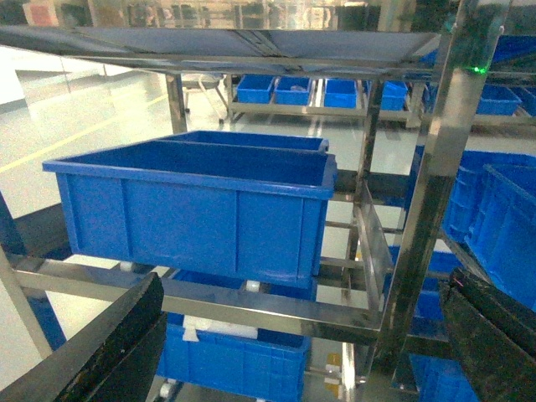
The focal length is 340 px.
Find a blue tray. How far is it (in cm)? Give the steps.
Position in the image: (220, 209)
Edges: (58, 184), (324, 222)
Size in the image = √((324 − 58)² + (222 − 184)²) = 269 px
True size ≈ 44.3 cm
Depth = focal length × true size / size in the image = 340 × 44.3 / 269 = 56.0 cm
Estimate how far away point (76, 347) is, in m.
0.071
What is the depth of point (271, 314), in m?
0.501
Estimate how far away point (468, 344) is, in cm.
8.8
